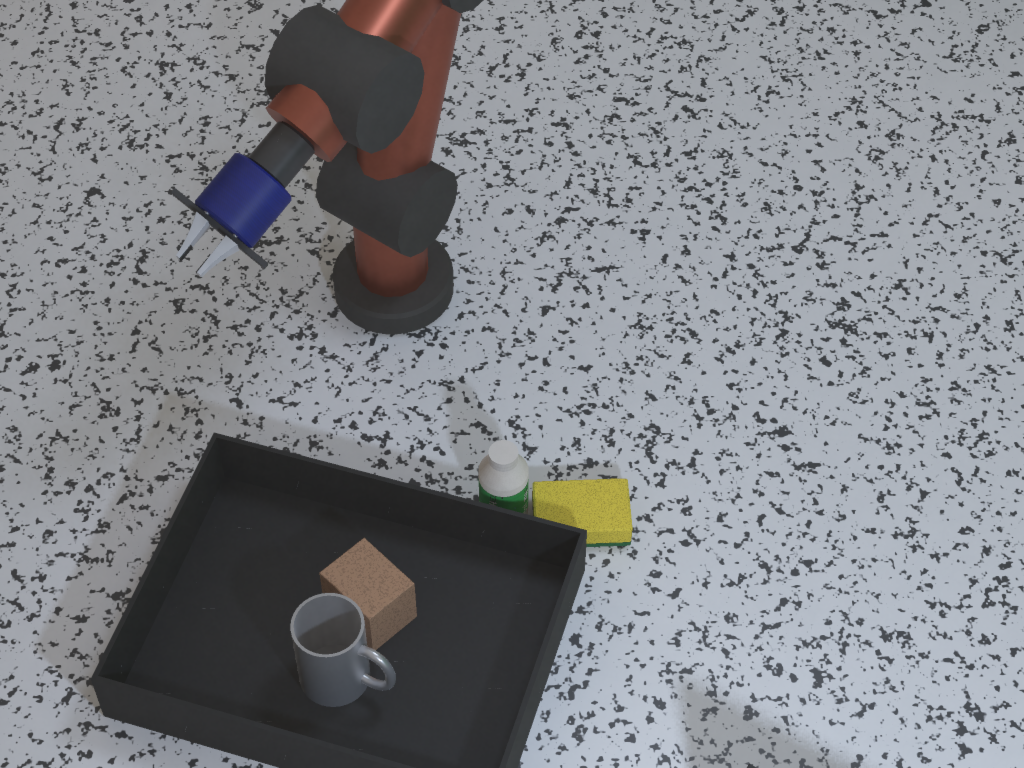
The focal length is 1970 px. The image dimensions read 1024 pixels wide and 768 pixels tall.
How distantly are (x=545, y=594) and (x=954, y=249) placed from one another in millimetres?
667

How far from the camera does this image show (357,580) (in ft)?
6.327

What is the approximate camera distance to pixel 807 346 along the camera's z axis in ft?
7.189

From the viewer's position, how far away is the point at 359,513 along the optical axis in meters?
2.053

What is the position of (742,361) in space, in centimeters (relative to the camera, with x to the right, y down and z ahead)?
(25.5, -2.5, 217.8)

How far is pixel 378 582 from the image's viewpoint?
1.927 metres

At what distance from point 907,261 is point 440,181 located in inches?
22.38

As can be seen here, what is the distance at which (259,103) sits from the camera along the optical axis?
242.1cm

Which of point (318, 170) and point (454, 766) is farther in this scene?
point (318, 170)

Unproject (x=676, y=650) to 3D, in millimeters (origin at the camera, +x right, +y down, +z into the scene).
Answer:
(164, 265, 1959)

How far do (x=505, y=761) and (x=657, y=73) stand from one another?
997 mm

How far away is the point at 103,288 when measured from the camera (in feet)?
7.355

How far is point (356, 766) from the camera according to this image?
5.985 ft

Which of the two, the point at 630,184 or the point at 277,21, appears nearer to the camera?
the point at 630,184

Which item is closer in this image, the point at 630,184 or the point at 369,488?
the point at 369,488

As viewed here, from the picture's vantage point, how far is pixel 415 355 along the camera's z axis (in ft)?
7.163

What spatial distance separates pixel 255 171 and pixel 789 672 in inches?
28.05

